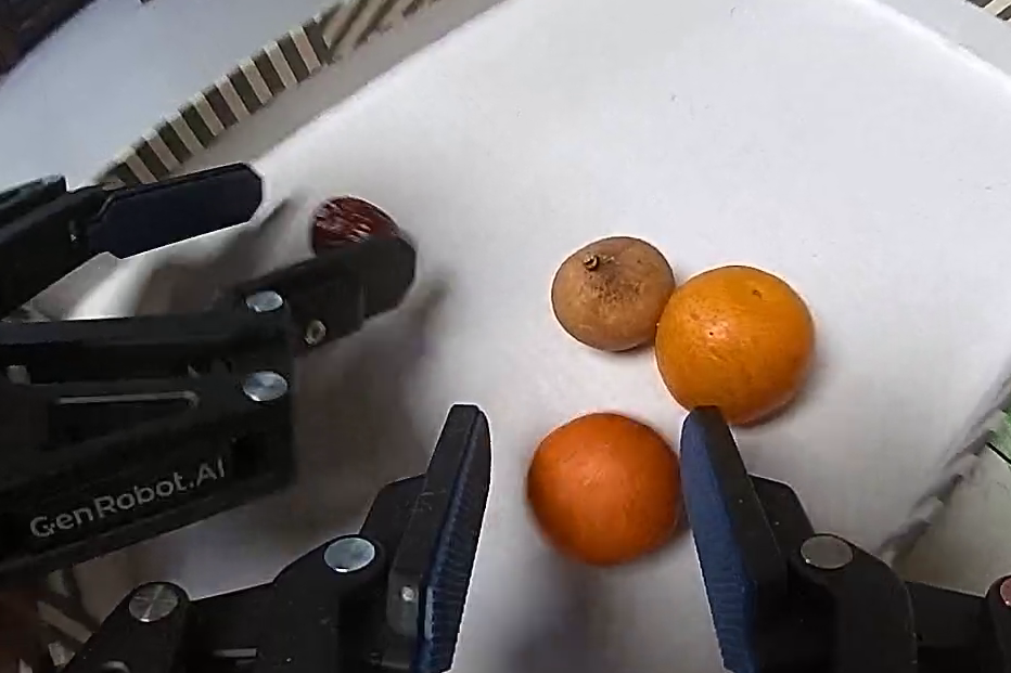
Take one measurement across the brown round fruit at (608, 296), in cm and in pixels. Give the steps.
Actual size ≈ 2.7 cm
Edges: (587, 345), (634, 237)
Size in pixels = √((634 - 587)² + (345 - 237)²) = 118 px
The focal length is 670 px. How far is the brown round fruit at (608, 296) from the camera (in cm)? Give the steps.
Depth = focal length · actual size / size in pixels = 670 · 2.7 / 118 = 15.3 cm
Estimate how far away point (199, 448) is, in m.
0.087
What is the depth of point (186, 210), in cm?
17.4
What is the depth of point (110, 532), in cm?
7.7
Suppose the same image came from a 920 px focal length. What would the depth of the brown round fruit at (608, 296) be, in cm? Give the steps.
Depth = focal length · actual size / size in pixels = 920 · 2.7 / 118 = 21.1 cm
